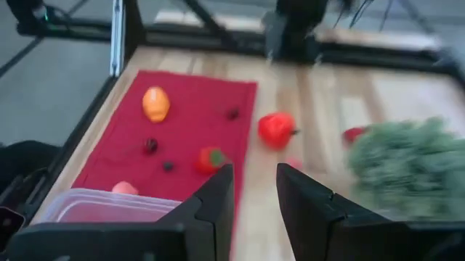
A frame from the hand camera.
the small dark berry at pixel [168, 165] offset from the gripper tips along pointing direction = 21 centimeters.
the small dark berry at pixel [168, 165] offset from gripper (L/R) = Left: 11 centimeters.
